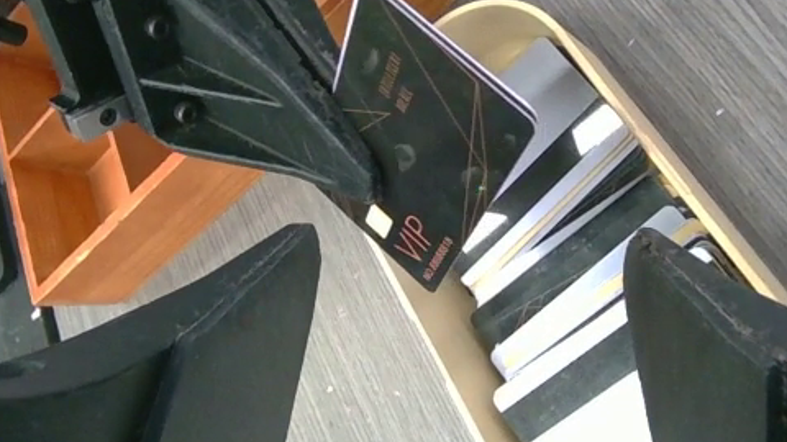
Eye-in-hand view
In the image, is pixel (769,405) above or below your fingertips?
Below.

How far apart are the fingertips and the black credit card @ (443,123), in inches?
About 1.4 inches.

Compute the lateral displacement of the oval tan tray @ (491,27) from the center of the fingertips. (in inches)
0.3 inches to the right.

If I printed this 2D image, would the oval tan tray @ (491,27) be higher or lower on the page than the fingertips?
Higher.

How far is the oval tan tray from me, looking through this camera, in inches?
About 10.1 inches.

